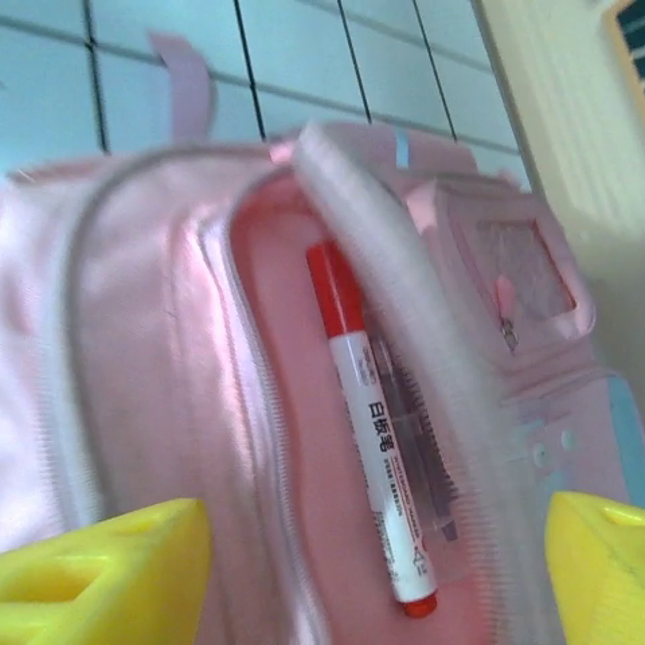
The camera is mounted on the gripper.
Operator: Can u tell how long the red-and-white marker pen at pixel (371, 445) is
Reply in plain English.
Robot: A ruler laid along the red-and-white marker pen at pixel (371, 445) would read about 14.6 cm.
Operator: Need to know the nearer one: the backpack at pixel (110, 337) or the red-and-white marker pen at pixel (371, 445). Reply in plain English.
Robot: Checking the backpack at pixel (110, 337) against the red-and-white marker pen at pixel (371, 445), the one with less depth is the backpack.
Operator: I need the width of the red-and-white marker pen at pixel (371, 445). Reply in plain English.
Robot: The breadth of the red-and-white marker pen at pixel (371, 445) is about 1.5 cm.
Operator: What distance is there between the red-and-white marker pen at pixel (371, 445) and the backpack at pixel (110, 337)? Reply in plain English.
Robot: From the red-and-white marker pen at pixel (371, 445) to the backpack at pixel (110, 337) it is 10.0 cm.
